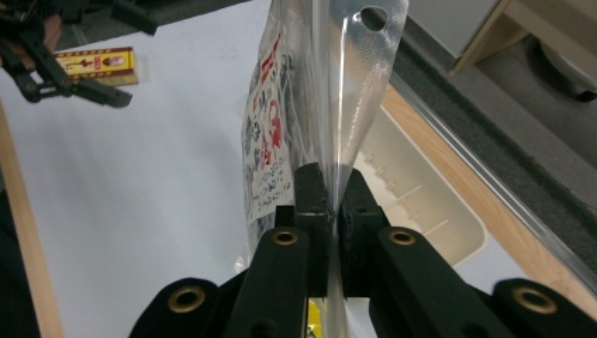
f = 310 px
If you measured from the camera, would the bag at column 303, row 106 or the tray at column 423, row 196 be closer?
The bag

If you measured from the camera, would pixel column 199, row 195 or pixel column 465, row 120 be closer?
Pixel column 199, row 195

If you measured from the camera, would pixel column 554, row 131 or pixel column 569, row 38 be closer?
Pixel column 569, row 38

